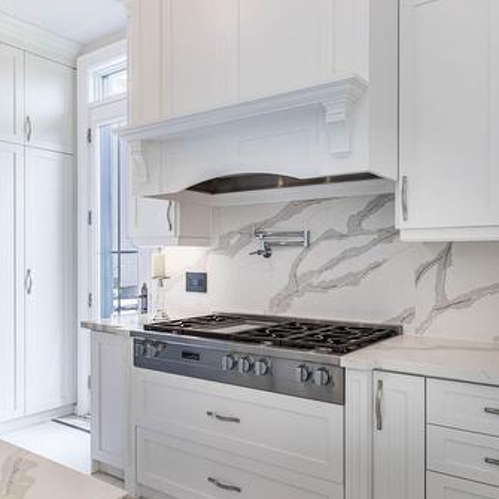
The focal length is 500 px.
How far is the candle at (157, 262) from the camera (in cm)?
306.4
